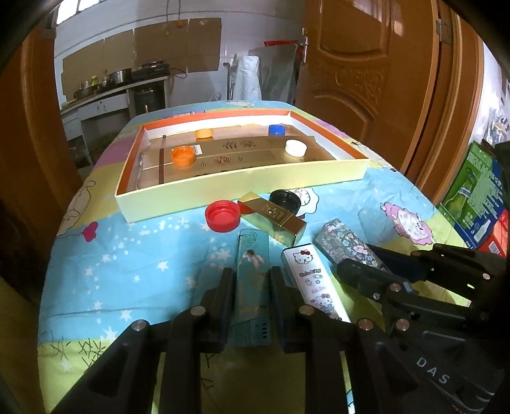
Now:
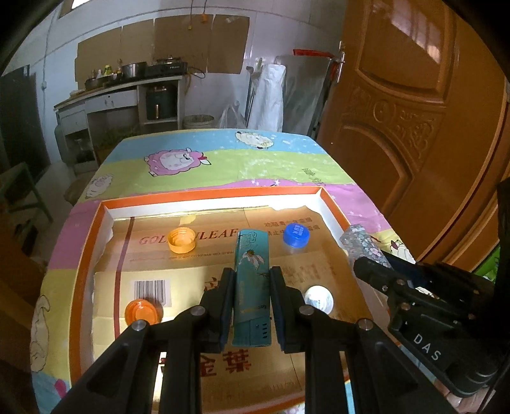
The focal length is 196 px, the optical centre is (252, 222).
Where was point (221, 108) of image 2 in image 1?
hidden
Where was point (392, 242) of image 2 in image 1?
[353, 142]
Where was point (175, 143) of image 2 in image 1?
[181, 110]
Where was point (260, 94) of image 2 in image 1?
[239, 84]
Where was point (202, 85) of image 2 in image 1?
[184, 84]
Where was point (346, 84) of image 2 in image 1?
[312, 62]
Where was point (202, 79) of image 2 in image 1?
[183, 79]
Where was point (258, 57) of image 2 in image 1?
[232, 54]
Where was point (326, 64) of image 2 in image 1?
[293, 50]
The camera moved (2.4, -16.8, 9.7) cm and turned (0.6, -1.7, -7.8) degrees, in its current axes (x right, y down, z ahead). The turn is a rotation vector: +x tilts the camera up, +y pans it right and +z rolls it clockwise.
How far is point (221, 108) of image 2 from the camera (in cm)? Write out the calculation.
Match in image 1: hidden, so can't triangulate
Depth by eye ≈ 165.4 cm
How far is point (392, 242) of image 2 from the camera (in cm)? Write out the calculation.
Match in image 1: (353, 142)
Lens distortion: too large to triangulate
Depth by eye ≈ 25.4 cm
